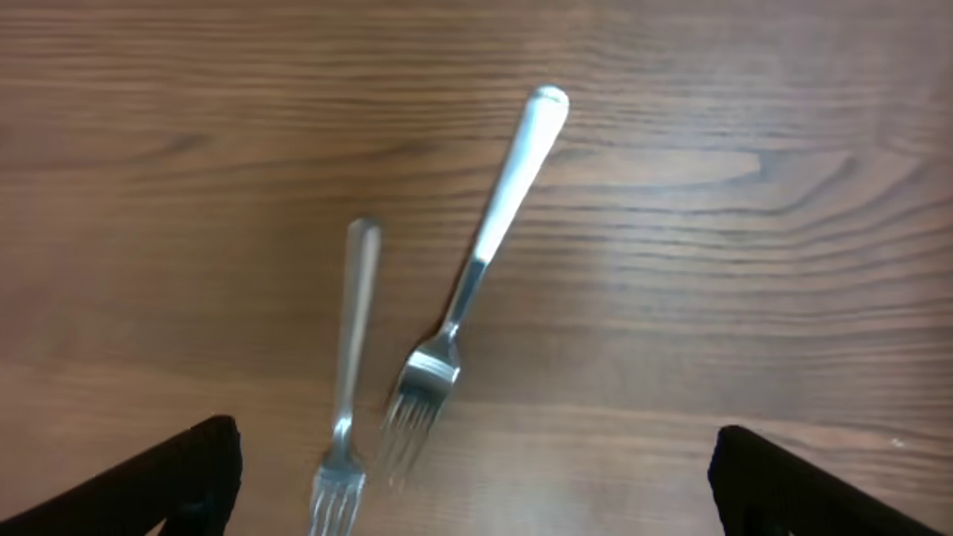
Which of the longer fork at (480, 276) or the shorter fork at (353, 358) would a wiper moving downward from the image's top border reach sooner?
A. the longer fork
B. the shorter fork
A

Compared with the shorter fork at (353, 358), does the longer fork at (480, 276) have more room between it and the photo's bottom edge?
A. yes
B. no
A

